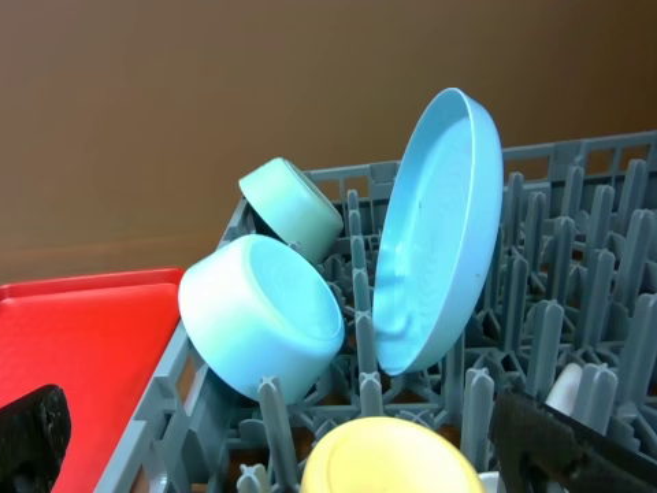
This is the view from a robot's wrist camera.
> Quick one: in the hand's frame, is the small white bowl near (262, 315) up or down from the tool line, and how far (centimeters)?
down by 6.8 centimeters
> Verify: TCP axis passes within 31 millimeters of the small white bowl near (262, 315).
no
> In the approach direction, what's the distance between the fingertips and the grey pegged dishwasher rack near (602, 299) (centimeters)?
about 18.7 centimeters
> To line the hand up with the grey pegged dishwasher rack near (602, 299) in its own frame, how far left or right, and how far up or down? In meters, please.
right by 0.218 meters, down by 0.086 meters
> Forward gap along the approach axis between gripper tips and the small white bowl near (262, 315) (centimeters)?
about 13.9 centimeters
